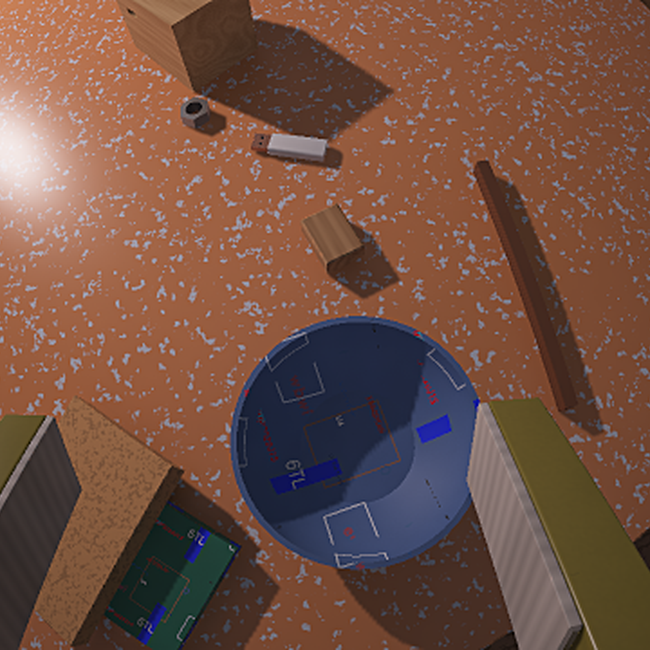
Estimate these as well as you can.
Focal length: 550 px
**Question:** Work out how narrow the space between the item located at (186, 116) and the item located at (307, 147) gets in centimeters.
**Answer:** 4.0 cm

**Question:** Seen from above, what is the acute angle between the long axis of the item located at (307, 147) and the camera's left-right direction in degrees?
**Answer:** 12 deg

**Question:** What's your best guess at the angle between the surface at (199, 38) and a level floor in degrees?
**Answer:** 90 deg

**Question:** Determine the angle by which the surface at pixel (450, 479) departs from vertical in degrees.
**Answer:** 40 deg

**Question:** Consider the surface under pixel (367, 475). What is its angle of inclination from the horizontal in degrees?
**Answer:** 0 deg

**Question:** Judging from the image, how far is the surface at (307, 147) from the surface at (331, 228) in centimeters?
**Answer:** 6.7 cm

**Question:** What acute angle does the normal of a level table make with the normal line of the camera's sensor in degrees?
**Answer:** 18 deg

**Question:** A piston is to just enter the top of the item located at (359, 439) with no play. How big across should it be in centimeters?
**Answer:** 11.7 cm

